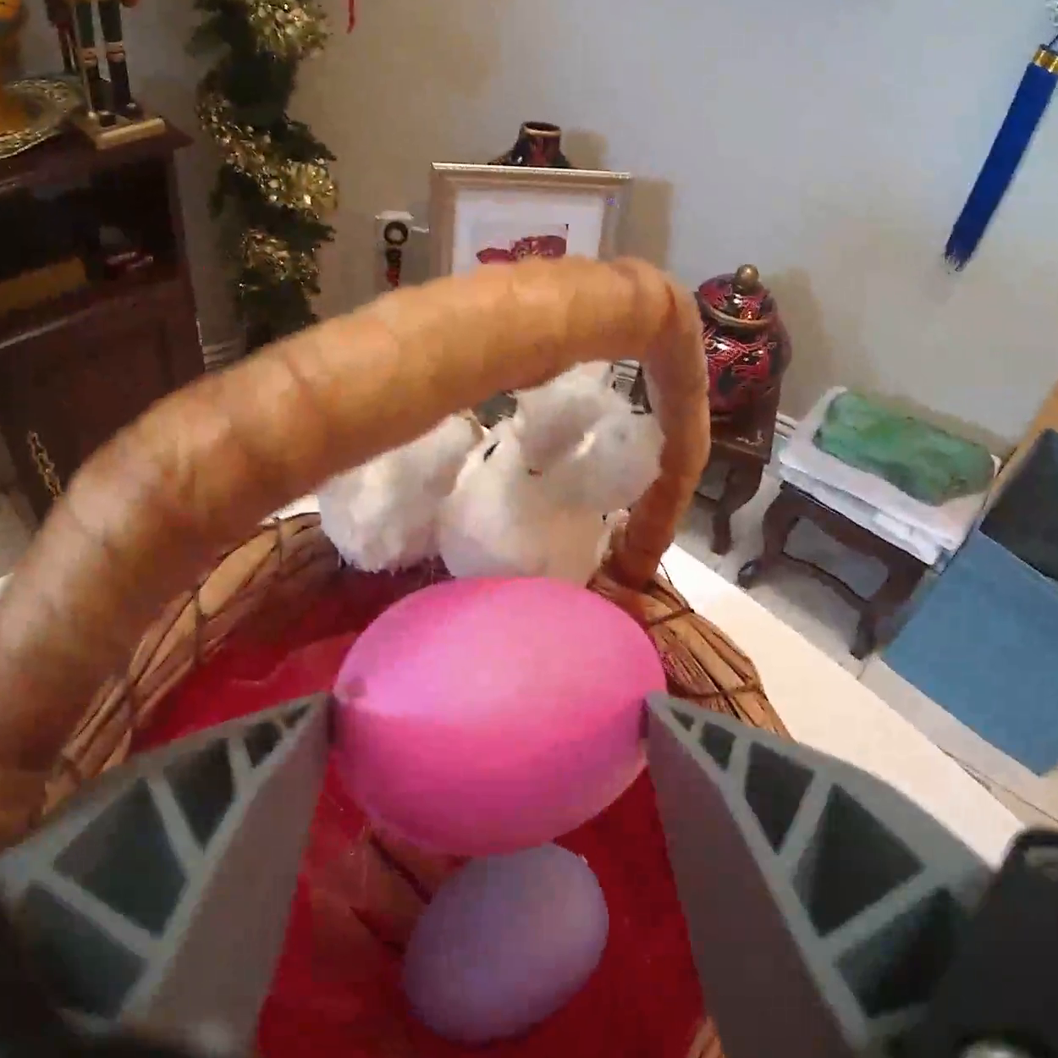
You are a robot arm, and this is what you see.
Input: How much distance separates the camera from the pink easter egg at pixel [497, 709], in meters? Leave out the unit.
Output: 0.108
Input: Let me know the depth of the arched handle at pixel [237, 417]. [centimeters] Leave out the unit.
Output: 6.9
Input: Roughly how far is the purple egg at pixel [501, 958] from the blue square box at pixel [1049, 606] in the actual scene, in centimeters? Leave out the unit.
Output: 119.6
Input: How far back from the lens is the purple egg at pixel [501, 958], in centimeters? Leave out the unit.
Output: 17.9
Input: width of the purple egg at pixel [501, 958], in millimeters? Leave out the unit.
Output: 52
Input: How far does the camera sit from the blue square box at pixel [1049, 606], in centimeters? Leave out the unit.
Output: 108.0
